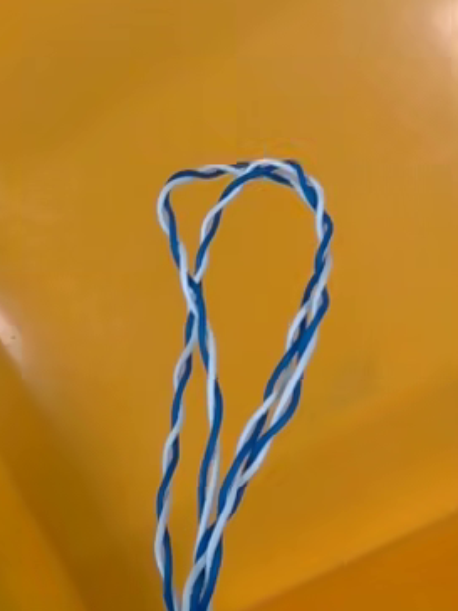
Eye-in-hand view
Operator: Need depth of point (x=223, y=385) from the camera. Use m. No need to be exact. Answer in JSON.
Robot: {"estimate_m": 0.26}
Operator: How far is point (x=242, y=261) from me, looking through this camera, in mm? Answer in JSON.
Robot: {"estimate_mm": 253}
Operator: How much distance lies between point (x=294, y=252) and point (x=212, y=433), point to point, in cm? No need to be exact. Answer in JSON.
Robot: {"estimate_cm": 8}
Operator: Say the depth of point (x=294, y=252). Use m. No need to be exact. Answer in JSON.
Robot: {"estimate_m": 0.25}
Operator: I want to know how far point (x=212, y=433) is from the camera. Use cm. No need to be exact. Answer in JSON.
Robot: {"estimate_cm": 26}
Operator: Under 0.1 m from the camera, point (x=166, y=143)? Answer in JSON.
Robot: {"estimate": false}
